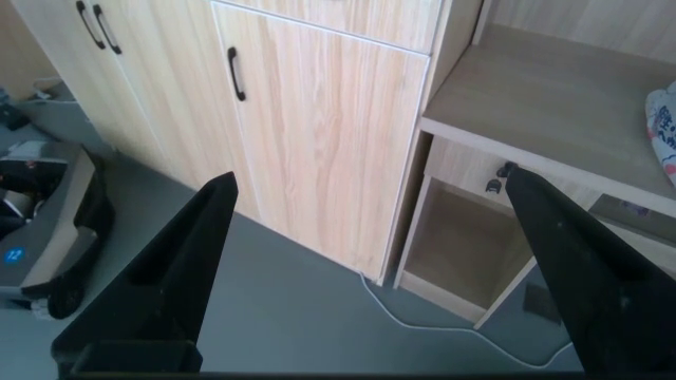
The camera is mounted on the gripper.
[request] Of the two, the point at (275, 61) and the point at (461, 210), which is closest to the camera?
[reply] The point at (275, 61).
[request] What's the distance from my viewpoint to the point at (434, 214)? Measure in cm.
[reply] 112.7 cm.
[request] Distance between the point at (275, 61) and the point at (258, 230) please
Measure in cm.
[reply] 68.5 cm.
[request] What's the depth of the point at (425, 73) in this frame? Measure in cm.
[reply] 53.8 cm.
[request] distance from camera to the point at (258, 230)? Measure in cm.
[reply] 121.1 cm.
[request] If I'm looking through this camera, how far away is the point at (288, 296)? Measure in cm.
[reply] 107.1 cm.
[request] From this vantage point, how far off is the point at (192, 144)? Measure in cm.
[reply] 101.2 cm.
